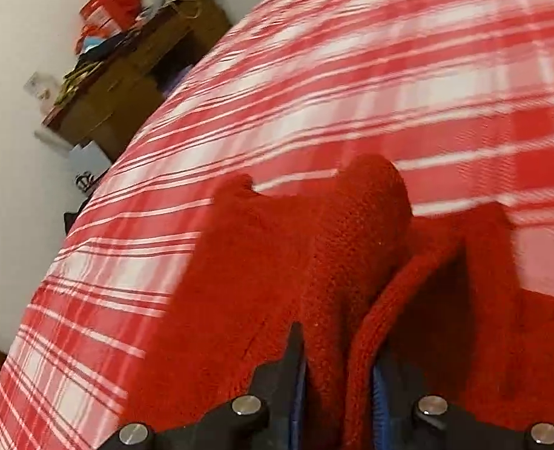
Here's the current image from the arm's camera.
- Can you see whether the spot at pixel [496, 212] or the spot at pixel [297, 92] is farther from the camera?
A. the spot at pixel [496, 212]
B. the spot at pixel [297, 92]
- B. the spot at pixel [297, 92]
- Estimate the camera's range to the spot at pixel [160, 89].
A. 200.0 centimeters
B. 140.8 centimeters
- A. 200.0 centimeters
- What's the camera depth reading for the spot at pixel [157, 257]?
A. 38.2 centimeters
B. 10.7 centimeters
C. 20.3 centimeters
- A. 38.2 centimeters
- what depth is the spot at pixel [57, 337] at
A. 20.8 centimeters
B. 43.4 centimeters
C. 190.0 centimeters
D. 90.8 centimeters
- B. 43.4 centimeters
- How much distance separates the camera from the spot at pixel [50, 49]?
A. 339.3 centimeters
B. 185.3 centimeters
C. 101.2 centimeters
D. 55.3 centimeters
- B. 185.3 centimeters
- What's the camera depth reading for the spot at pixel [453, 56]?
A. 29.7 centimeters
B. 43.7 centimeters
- A. 29.7 centimeters
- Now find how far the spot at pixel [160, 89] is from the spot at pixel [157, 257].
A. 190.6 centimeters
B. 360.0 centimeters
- A. 190.6 centimeters
